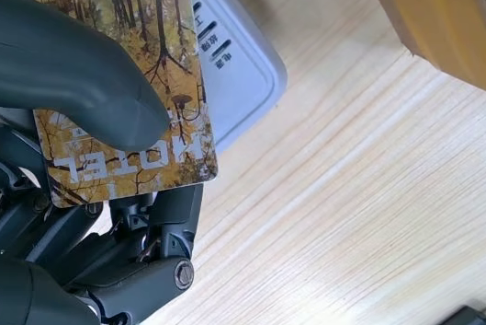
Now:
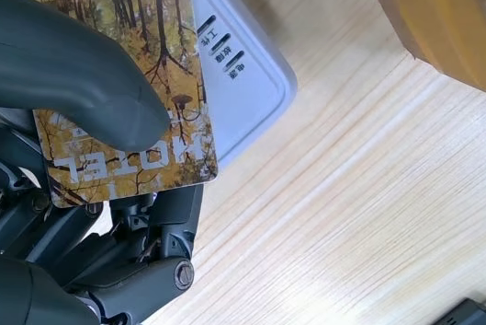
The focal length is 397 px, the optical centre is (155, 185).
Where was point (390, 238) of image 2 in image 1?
[387, 241]
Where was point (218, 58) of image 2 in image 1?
[204, 47]
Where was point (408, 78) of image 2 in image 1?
[406, 75]
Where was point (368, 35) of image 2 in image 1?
[365, 30]
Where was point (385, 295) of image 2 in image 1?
[380, 299]
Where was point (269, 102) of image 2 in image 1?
[257, 94]
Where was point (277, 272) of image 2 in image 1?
[269, 271]
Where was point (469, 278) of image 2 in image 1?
[469, 285]
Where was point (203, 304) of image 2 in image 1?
[193, 302]
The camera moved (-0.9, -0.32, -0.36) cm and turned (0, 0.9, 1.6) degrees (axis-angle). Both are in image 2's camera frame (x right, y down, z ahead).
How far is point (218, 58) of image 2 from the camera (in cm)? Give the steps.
Match in image 1: (204, 47)
Lens distortion: small
Corrected for the turn = (204, 47) rotated by (0, -0.9, -1.6) degrees = (194, 46)
Disparity in x = 194 - 218 = -24 px
Pixels from centre = 194 - 155 = 39 px
Depth = (focal length * move right - pixels from centre * move ahead) / disparity = (397 * (-0.9) - 39 * (-0.36)) / (-24) = (-357.3 - (-14.04)) / (-24) = -343.26 / (-24) = 14.3 cm
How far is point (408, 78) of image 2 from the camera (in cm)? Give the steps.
Match in image 1: (406, 75)
Lens distortion: small
Corrected for the turn = (406, 75) rotated by (0, -0.9, -1.6) degrees = (394, 69)
Disparity in x = 394 - 408 = -14 px
Pixels from centre = 394 - 155 = 239 px
Depth = (focal length * move right - pixels from centre * move ahead) / disparity = (397 * (-0.9) - 239 * (-0.36)) / (-14) = (-357.3 - (-86.04)) / (-14) = -271.26 / (-14) = 19.4 cm
